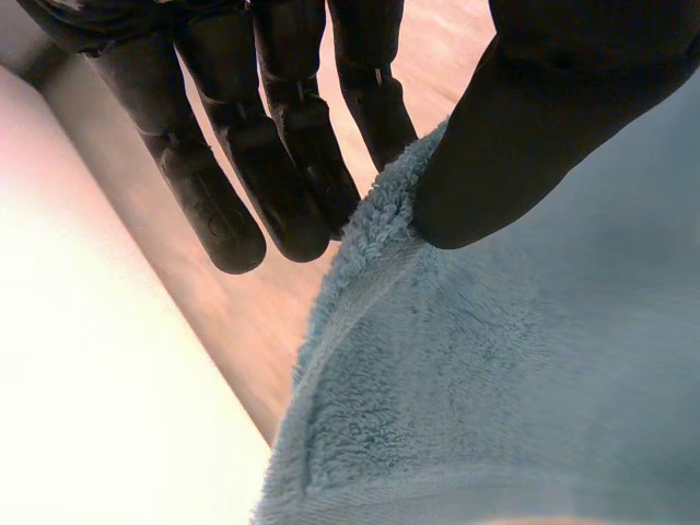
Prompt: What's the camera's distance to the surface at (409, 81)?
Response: 760mm

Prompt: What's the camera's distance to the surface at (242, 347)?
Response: 767mm

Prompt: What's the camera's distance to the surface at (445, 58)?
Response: 729mm

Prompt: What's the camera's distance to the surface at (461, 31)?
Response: 728mm

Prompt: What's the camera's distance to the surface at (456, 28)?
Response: 731mm

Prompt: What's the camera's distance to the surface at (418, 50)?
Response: 756mm

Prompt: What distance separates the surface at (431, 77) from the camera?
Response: 738mm

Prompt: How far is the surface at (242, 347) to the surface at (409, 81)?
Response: 560mm

